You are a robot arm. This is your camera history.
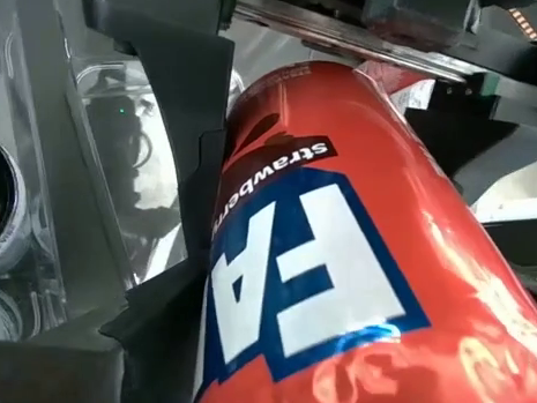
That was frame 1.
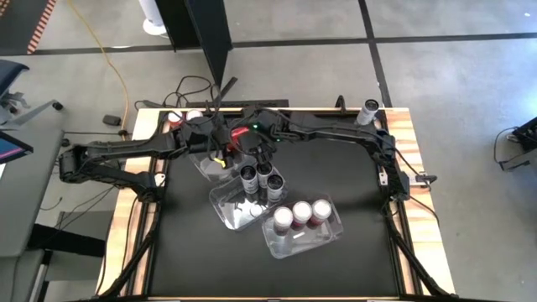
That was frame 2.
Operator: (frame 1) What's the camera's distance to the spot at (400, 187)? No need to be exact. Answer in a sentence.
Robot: The spot at (400, 187) sits about 7 centimetres away.
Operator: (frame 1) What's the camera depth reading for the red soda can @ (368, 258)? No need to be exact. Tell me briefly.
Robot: About 6 centimetres.
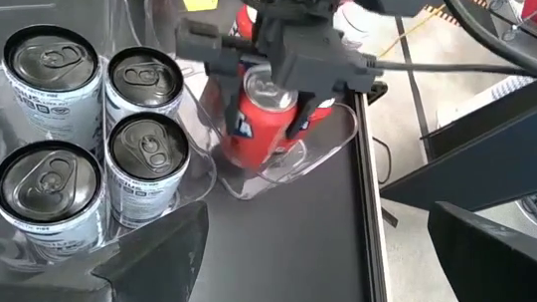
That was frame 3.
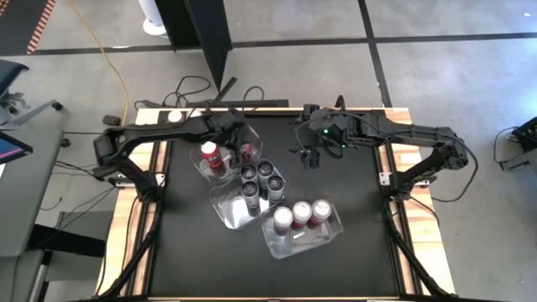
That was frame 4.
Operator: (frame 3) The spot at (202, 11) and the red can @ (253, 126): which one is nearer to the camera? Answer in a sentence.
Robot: The red can @ (253, 126) is nearer.
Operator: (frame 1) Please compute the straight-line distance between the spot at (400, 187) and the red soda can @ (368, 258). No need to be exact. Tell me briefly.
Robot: Around 2 centimetres, point to point.
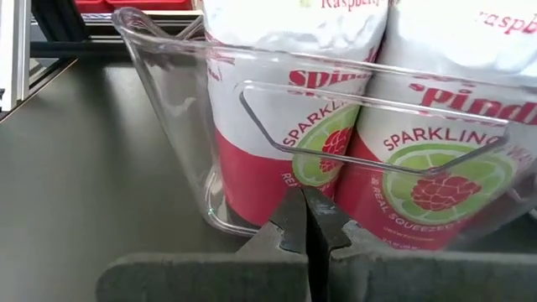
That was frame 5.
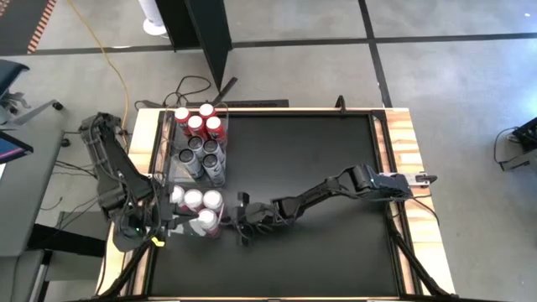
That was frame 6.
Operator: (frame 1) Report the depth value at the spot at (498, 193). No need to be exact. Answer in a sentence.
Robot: The spot at (498, 193) sits about 208 centimetres away.
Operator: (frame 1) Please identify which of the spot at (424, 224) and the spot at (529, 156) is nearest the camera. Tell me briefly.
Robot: Looks like the spot at (424, 224).
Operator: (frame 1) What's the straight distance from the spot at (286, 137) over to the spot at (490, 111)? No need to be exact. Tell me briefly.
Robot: Close to 7 centimetres.
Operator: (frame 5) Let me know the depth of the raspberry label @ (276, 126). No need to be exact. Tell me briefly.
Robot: Looks like 11 centimetres.
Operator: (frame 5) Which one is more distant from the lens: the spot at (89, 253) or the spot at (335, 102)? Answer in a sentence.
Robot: The more distant is the spot at (89, 253).
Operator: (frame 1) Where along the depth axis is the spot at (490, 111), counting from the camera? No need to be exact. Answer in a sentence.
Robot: The depth is 11 centimetres.
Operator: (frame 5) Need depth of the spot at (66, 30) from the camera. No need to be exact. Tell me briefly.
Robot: Roughly 37 centimetres.
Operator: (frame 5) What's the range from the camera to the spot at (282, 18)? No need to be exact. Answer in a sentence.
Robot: The spot at (282, 18) sits about 9 centimetres away.
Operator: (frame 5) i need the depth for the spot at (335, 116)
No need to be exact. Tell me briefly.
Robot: Approximately 11 centimetres.
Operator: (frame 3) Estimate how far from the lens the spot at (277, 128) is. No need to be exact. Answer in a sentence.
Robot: It's roughly 32 centimetres from the lens.
